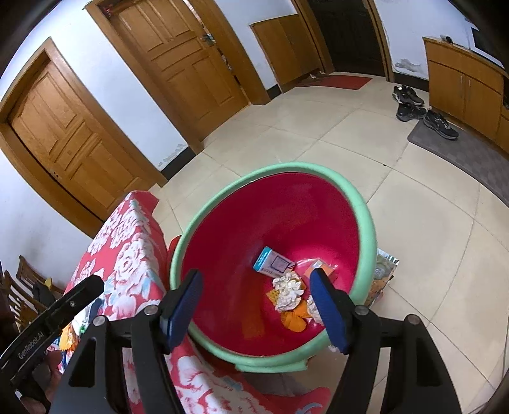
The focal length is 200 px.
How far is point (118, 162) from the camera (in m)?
1.473
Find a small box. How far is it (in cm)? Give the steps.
Pixel: (270, 263)
Opposite edges: (267, 276), (280, 254)
Apparent span = sqrt((280 - 267)^2 + (276 - 254)^2) = 26 px
True span ≈ 5.2 cm
Depth = focal length * true span / apparent span = 200 * 5.2 / 26 = 40.0 cm
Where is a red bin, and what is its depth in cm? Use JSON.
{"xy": [366, 223], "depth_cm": 14.4}
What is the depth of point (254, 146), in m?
1.357
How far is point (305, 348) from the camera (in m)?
0.130
